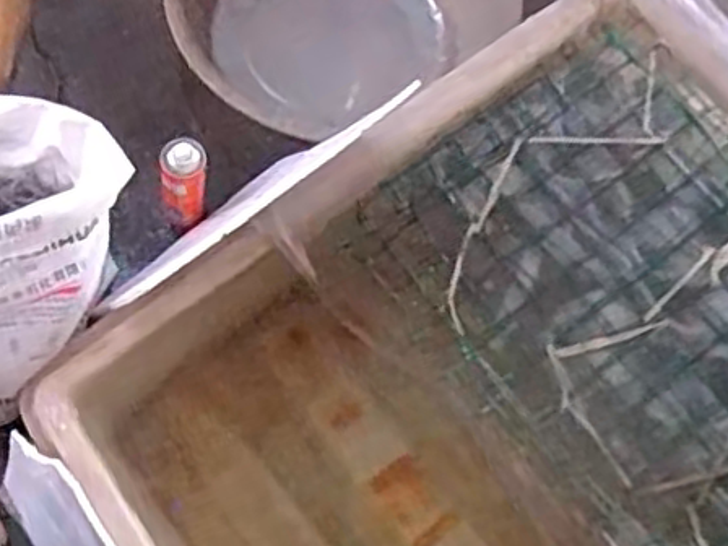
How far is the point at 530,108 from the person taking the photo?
4.557ft

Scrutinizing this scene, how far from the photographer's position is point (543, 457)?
4.055ft

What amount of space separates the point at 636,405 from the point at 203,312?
22.61 inches

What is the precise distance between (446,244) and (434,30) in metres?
0.576

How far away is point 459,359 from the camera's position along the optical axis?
125.7 cm

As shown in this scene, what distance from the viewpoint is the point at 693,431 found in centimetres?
130.2

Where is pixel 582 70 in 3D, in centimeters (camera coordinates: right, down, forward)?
(30.6, -29.6, 141.6)

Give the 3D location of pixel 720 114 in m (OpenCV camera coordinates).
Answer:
(0.485, -0.227, 1.415)

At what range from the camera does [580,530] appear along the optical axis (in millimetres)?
1213

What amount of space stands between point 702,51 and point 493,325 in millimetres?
522

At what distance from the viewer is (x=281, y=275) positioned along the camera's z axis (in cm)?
133.5

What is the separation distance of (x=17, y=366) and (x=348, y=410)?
480 millimetres

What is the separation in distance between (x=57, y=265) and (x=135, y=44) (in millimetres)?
570

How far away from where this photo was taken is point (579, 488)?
4.014 feet

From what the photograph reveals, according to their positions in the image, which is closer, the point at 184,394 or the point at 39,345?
the point at 39,345

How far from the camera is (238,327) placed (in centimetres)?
134.4

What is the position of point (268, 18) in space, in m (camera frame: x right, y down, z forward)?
(-0.171, -0.456, 1.645)

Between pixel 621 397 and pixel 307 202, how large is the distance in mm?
471

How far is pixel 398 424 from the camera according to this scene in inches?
53.20
